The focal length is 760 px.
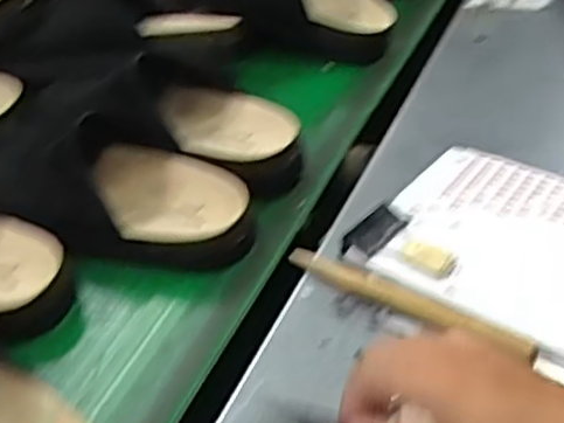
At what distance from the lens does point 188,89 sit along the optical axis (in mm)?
696

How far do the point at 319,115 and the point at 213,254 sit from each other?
23.8 centimetres

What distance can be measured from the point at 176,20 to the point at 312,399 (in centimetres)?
44.4

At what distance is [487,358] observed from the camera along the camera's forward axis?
1.140ft

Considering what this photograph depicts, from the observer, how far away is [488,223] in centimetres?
54.9

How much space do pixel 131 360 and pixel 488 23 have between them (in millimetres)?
512

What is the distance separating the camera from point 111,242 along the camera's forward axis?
0.569 m

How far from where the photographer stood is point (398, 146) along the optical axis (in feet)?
2.083

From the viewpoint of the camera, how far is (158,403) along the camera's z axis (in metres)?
0.492

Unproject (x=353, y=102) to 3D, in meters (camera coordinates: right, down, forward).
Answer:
(0.073, -0.111, 0.775)

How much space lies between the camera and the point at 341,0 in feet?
2.560

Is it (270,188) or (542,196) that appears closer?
(542,196)

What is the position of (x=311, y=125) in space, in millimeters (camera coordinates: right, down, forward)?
(28, -83, 737)

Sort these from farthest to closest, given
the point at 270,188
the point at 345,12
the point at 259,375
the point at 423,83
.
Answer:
the point at 345,12 > the point at 423,83 > the point at 270,188 > the point at 259,375

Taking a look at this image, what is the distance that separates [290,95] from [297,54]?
1.84 inches

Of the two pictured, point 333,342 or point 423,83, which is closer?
point 333,342

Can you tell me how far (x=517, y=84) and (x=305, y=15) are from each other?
0.219 meters

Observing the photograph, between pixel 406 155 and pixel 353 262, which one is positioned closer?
pixel 353 262

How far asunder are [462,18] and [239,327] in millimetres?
465

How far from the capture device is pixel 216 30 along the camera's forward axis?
0.752 metres

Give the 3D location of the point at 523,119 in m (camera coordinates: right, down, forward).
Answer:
(0.220, -0.083, 0.684)

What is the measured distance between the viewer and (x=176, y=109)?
695mm

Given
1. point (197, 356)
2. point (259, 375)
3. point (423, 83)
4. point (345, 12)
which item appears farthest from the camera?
point (345, 12)
